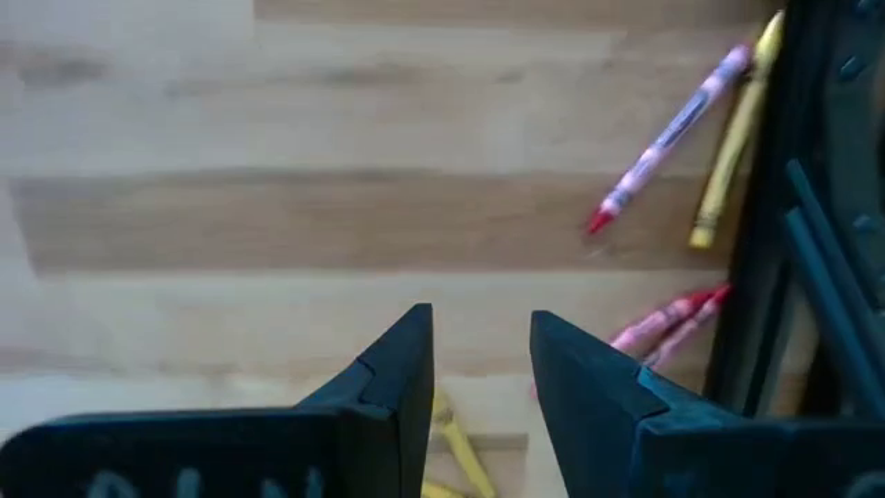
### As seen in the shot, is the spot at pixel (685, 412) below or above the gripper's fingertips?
below

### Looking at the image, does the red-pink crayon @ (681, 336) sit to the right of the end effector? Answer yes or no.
yes

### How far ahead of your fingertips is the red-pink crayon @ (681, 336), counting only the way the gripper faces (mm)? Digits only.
87

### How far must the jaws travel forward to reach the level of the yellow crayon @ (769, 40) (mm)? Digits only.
94

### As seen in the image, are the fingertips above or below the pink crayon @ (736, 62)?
below

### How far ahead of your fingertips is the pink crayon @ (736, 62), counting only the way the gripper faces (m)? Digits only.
0.094

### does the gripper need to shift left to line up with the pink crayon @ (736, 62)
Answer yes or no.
no

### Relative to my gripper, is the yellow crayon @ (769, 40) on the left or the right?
right

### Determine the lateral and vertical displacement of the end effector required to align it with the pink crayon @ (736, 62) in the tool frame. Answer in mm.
right: 102, then up: 63

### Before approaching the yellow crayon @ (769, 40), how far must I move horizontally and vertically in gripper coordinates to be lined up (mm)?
right: 113, then up: 71

